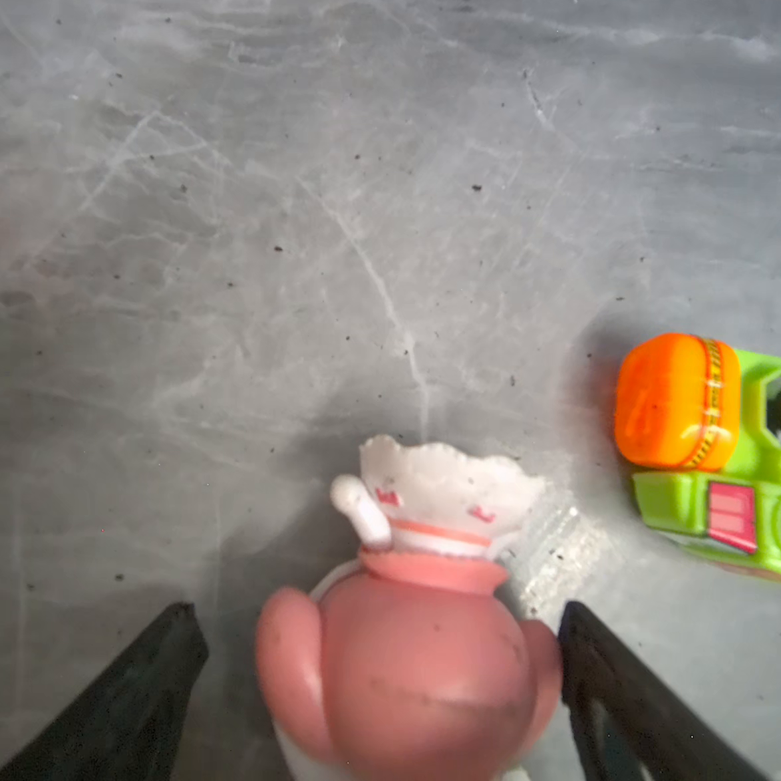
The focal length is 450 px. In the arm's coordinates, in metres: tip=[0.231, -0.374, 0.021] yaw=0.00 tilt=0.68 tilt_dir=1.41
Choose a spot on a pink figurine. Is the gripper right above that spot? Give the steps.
Pink figurine: pixel (411, 661)
Going straight down, the gripper lands at: (373, 632)
Gap right in the picture ≈ 0.002 m
Gap up in the picture ≈ 0.004 m
Picture right, in the arm's axes = (cos(yaw), sin(yaw)) = (cos(0.00), sin(0.00)) = (1.000, 0.000)
Picture up, in the arm's axes = (-sin(yaw), cos(yaw)) = (0.000, 1.000)
Move = gap right · picture right + gap up · picture up = 0.002 · (1.000, 0.000) + 0.004 · (0.000, 1.000) = (0.002, 0.004) m
Goal = tip + move = (0.231, -0.374) + (0.002, 0.004) = (0.233, -0.370) m
Length of the move = √(0.002² + 0.004²) = 0.004 m
Lined up (within 0.02 m)? 0.004 < 0.02, so yes
